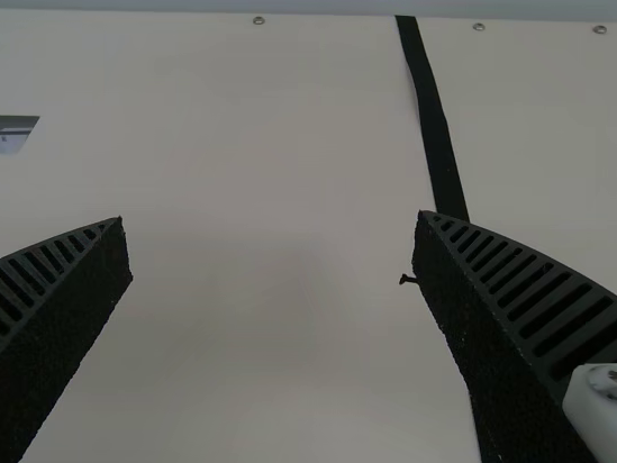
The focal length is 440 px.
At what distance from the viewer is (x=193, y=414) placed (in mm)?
255

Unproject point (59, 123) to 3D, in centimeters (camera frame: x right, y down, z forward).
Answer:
(-23.3, -10.1, 40.3)

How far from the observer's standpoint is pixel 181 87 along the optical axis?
1.432 ft

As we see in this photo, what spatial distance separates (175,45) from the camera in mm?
482

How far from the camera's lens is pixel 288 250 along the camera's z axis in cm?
32.4

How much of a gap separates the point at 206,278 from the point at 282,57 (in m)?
0.274

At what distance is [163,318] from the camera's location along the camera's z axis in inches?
11.43

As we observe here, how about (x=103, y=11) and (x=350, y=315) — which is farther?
(x=103, y=11)

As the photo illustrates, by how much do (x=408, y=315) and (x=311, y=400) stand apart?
8.5 cm

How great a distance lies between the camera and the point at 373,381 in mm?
268

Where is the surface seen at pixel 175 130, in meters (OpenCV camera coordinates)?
(-0.121, -0.091, 0.398)

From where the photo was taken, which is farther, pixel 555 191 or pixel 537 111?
pixel 537 111

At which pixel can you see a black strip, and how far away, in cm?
(434,118), 41.4 cm

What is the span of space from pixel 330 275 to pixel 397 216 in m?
0.076

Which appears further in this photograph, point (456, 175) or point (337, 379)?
point (456, 175)

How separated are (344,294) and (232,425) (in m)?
0.109

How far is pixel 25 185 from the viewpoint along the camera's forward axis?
35.7cm

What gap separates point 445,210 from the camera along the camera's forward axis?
0.349 metres
